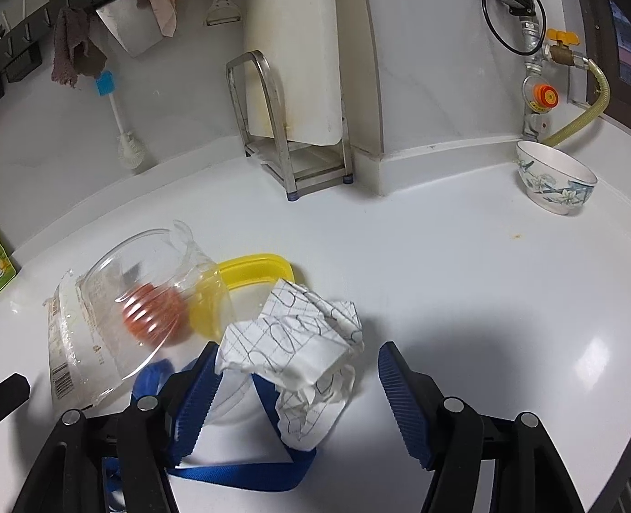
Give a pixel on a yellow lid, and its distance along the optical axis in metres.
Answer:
[252,270], 0.203 metres

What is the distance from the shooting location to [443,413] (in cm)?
6.7

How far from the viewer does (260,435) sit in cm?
12.1

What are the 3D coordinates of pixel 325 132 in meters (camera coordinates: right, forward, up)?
(0.009, 0.199, 0.095)

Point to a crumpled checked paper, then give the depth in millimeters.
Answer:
[308,350], 95 millimeters

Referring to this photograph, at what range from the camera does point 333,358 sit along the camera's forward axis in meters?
0.09

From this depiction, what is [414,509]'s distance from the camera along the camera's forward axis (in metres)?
0.08

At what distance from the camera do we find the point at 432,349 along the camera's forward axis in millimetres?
149

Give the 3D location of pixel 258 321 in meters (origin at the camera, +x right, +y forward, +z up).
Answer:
(-0.022, 0.104, -0.025)

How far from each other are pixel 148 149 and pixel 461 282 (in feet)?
1.55

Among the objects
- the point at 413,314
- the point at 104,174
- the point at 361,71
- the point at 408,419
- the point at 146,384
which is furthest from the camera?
the point at 104,174

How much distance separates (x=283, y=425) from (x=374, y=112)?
273 millimetres

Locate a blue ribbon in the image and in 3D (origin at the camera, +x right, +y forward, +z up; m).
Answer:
[249, 471], at (-0.028, 0.092, -0.092)

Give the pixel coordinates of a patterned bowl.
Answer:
[554,181]

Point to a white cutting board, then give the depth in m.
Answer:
(294, 53), 0.192 m

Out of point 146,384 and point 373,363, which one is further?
point 373,363

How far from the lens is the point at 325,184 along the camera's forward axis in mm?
312

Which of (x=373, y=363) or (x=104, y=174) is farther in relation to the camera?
(x=104, y=174)

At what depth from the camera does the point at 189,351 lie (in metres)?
0.17

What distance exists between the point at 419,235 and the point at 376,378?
137 mm

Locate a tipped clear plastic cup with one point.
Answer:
[144,309]

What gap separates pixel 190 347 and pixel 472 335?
0.18 metres

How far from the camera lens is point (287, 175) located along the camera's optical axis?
285mm
